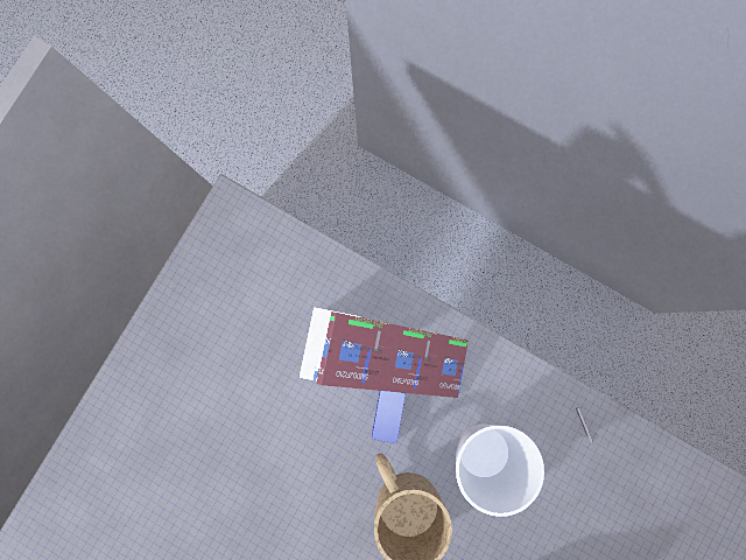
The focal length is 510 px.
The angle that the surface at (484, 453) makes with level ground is 0 deg.
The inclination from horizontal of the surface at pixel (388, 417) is 0 deg.
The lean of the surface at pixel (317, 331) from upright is 90 deg.
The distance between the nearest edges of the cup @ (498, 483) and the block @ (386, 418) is 64 millimetres.
